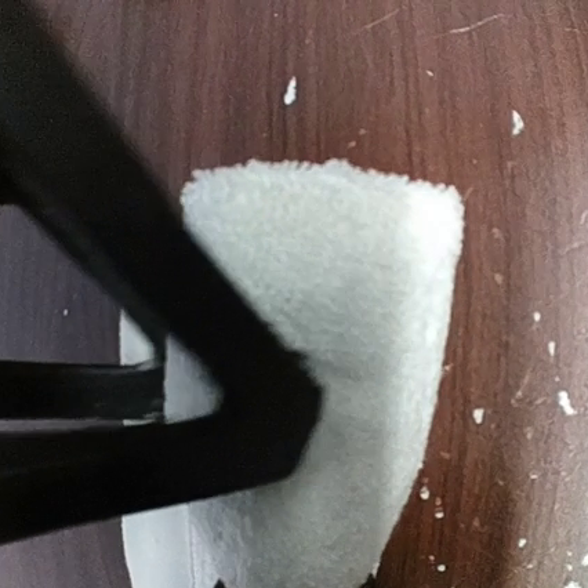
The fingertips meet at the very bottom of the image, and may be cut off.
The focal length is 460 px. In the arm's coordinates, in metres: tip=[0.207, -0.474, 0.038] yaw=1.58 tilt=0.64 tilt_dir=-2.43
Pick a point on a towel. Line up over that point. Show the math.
Towel: pixel (341, 251)
Where the gripper would land: (295, 585)
Gap right in the image ≈ 0.018 m
Gap up in the image ≈ 0.066 m
Image right, in the arm's axes = (cos(yaw), sin(yaw)) = (cos(1.58), sin(1.58)) = (-0.009, 1.000)
Image up, in the arm's axes = (-sin(yaw), cos(yaw)) = (-1.000, -0.009)
Move = gap right * image right + gap up * image up = 0.018 * (-0.009, 1.000) + 0.066 * (-1.000, -0.009) = (-0.066, 0.017) m
Goal = tip + move = (0.207, -0.474) + (-0.066, 0.017) = (0.141, -0.457) m
Distance to move = sqrt((-0.066)^2 + 0.017^2) = 0.068 m
Already lined up (within 0.02 m)? 0.068 >= 0.02, so no
